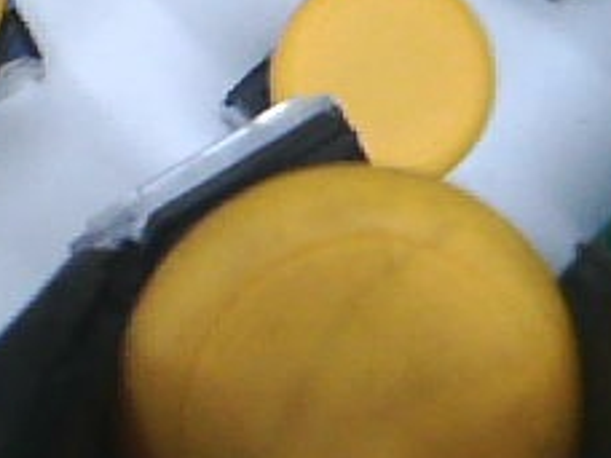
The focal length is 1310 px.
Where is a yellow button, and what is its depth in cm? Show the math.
Pixel: (347, 400)
Edges: (121, 408), (580, 408)
Span in the image = 580 - 121 = 459 px
Physical span ~ 3.8 cm
Distance = focal length * physical span / span in the image = 1310 * 3.8 / 459 = 10.8 cm
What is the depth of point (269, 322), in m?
0.11
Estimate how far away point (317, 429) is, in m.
0.11
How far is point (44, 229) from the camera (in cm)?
27.8
